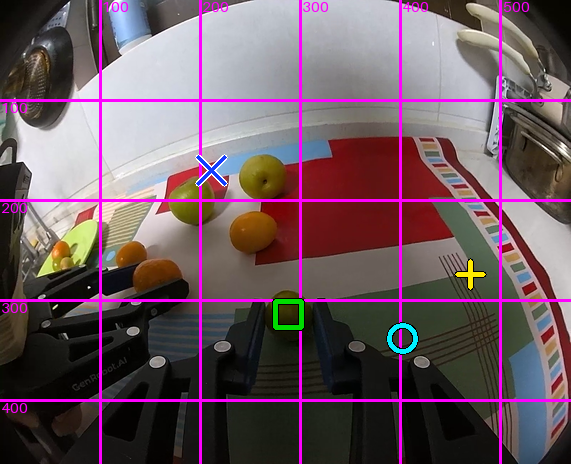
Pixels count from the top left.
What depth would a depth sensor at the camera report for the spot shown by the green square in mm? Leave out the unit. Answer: 110
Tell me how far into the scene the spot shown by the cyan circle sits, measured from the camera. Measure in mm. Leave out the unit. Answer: 113
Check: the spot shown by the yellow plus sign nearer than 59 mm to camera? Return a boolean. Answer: false
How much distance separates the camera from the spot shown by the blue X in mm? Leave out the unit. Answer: 283
